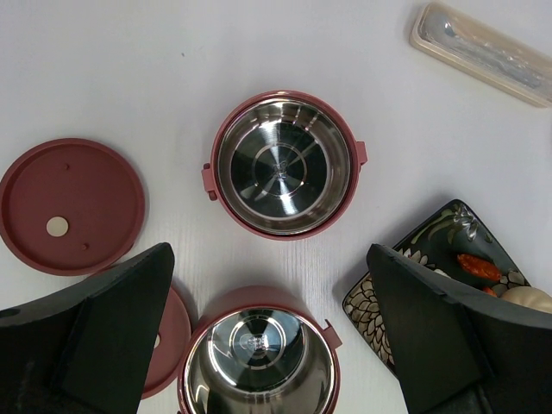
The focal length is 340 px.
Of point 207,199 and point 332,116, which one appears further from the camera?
point 207,199

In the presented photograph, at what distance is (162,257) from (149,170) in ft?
0.860

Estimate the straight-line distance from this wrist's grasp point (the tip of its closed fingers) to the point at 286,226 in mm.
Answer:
209

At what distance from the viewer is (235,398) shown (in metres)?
0.335

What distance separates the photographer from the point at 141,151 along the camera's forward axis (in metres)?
0.369

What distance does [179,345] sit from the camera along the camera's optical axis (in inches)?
14.46

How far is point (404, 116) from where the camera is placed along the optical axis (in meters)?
0.400

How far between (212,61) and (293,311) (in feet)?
0.924

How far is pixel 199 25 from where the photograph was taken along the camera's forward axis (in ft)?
1.223

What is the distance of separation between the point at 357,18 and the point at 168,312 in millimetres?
400

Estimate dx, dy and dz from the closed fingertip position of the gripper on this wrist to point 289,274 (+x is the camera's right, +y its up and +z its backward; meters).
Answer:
(0.016, -0.055, -0.240)

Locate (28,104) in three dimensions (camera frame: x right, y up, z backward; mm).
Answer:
(-266, 113, -356)

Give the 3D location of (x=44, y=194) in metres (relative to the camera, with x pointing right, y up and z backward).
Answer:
(-0.246, 0.017, -0.352)

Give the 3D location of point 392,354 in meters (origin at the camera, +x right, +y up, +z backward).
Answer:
(0.043, -0.053, -0.123)

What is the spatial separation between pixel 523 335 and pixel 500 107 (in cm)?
44.9

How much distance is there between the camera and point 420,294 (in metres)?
0.100

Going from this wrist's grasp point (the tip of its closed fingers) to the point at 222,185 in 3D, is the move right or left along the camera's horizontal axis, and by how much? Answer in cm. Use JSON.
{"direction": "left", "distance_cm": 5.1}

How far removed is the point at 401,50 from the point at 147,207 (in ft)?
1.140

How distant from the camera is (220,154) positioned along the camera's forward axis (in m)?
0.328

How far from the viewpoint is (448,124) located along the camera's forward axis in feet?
1.331

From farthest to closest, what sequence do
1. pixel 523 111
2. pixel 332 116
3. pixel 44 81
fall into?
pixel 523 111 > pixel 44 81 > pixel 332 116

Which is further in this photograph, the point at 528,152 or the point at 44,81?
the point at 528,152

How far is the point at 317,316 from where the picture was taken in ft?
1.286

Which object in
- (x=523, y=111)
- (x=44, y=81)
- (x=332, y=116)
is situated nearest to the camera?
(x=332, y=116)

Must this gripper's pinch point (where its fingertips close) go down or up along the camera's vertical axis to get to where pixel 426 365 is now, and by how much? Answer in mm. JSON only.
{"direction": "down", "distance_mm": 25}

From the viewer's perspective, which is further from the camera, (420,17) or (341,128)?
(420,17)

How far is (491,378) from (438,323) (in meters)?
0.022
